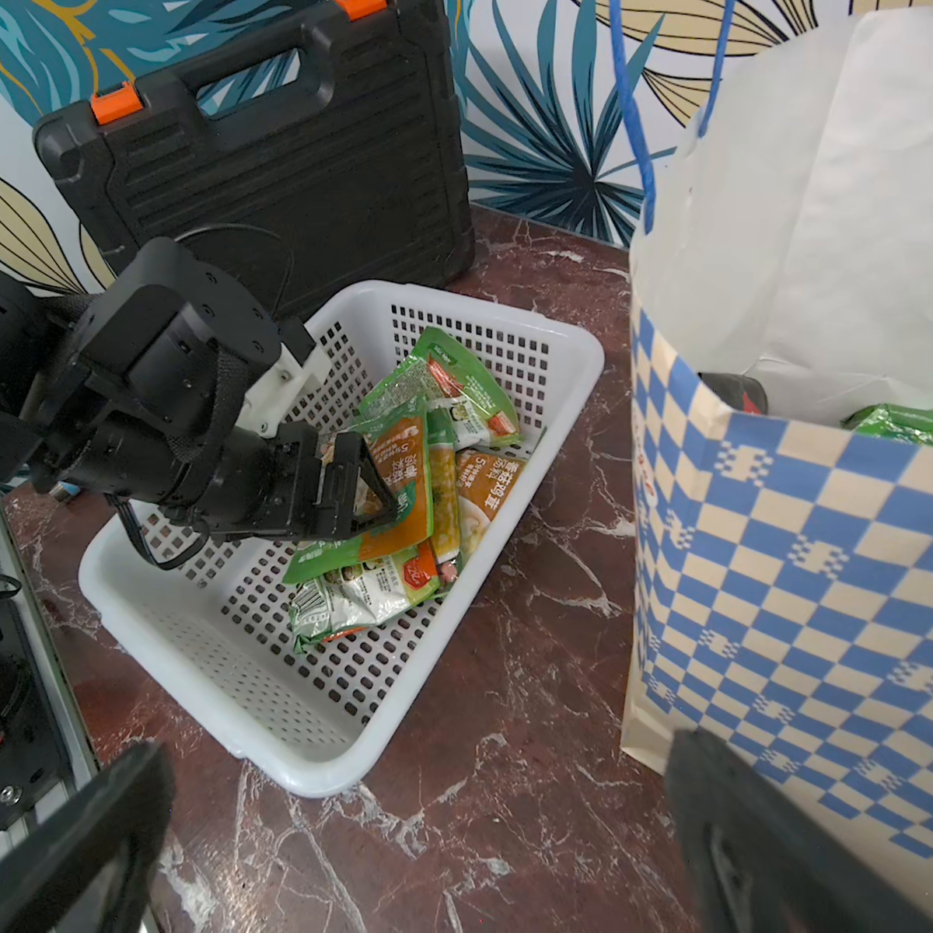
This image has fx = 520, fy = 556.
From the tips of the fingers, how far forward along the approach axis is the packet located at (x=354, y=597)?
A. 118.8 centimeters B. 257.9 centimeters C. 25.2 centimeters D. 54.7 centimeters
C.
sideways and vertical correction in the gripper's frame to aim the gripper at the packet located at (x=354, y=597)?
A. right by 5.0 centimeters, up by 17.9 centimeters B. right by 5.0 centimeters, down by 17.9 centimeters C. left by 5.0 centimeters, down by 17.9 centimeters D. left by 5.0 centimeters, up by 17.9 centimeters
C.
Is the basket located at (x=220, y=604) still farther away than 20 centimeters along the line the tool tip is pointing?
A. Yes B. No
A.
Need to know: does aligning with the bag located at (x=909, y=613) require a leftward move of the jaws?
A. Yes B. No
B.
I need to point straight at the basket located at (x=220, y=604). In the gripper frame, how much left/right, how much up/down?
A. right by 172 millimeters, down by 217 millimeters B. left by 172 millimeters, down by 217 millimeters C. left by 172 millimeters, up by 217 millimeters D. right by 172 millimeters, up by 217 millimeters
B.
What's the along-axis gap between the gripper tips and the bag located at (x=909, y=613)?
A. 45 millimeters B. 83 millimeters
A.
